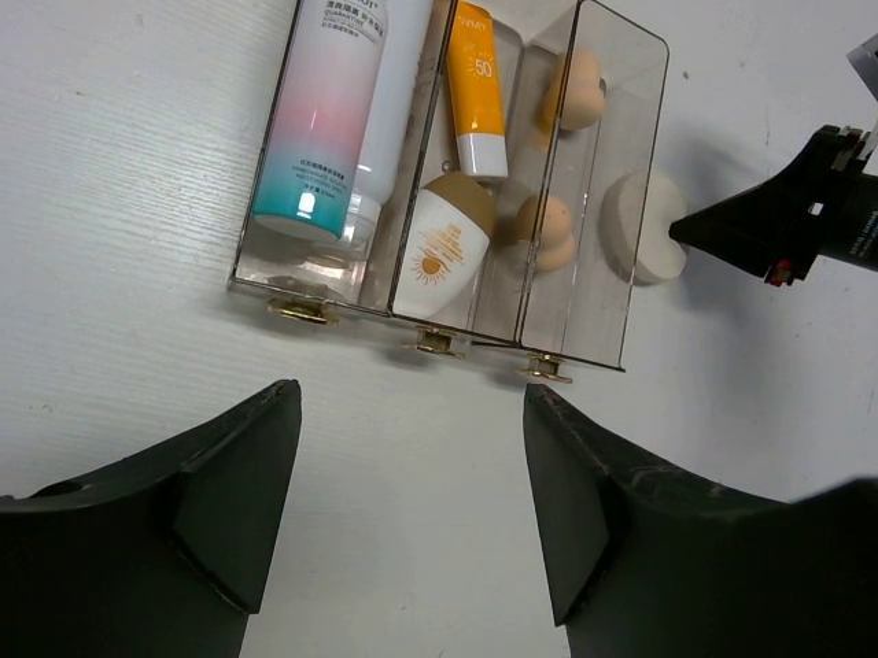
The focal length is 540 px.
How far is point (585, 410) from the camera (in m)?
0.410
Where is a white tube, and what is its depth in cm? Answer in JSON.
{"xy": [401, 82], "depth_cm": 29.6}
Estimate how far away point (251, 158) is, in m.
0.311
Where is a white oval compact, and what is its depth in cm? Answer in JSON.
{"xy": [446, 247], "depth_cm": 32.9}
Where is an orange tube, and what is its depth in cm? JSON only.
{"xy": [476, 96], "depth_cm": 34.0}
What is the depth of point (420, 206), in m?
0.326
